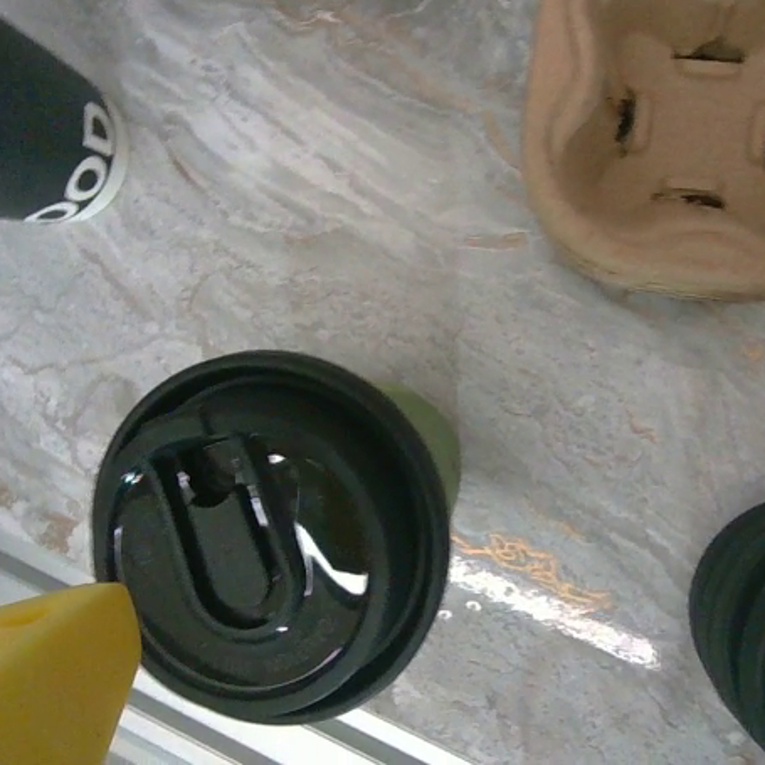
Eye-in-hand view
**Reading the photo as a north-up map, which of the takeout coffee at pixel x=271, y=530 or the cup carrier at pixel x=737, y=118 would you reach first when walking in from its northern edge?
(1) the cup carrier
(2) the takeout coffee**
(1)

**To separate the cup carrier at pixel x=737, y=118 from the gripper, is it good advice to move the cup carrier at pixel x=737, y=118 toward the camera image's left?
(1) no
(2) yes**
(1)

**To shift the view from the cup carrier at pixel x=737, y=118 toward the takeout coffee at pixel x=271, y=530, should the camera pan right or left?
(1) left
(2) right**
(1)

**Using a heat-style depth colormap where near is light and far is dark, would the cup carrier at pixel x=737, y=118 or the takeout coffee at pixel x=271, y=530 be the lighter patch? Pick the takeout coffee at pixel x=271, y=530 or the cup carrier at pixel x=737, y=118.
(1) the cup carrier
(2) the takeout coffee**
(2)

